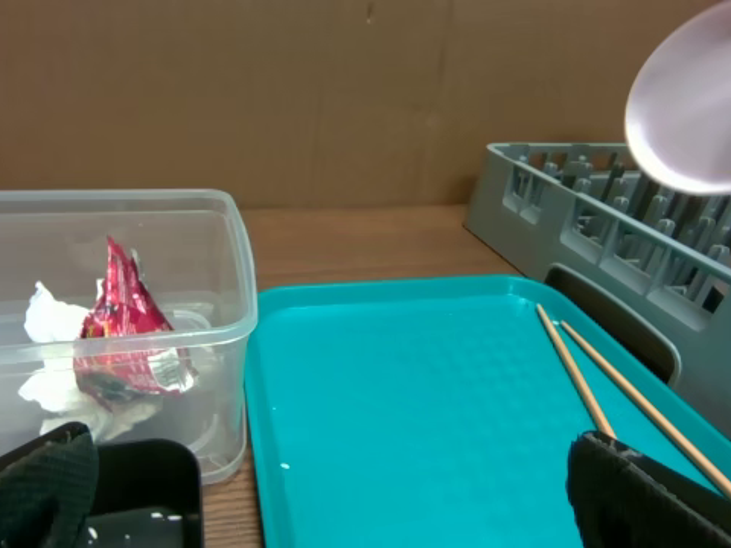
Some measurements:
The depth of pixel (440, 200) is 690 millimeters.
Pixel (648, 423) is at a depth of 356 millimeters.
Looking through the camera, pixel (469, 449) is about 316 millimeters away.
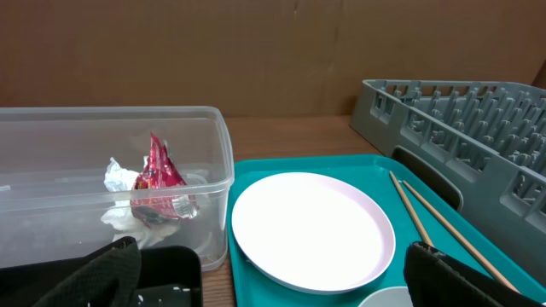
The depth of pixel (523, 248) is 314 millimeters.
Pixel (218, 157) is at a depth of 312 millimeters.
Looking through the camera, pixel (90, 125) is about 342 millimeters away.
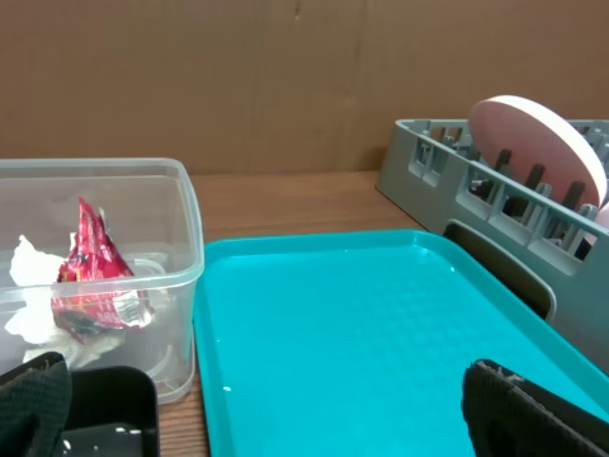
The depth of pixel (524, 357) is 355 millimeters.
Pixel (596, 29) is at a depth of 715 millimeters.
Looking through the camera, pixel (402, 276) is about 436 millimeters away.
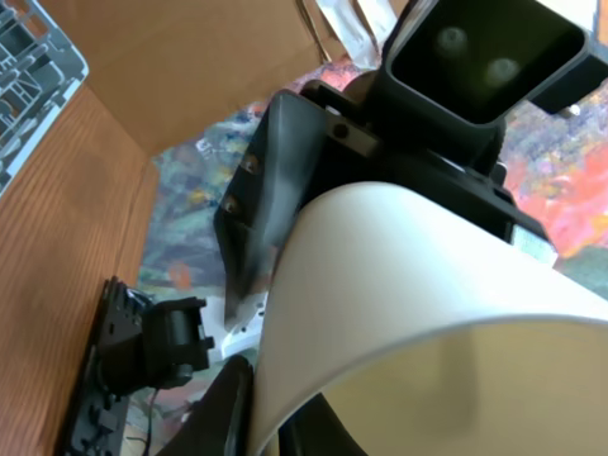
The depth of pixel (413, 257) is 83 millimeters.
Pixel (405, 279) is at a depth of 77 millimeters.
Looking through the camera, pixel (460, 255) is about 82 millimeters away.
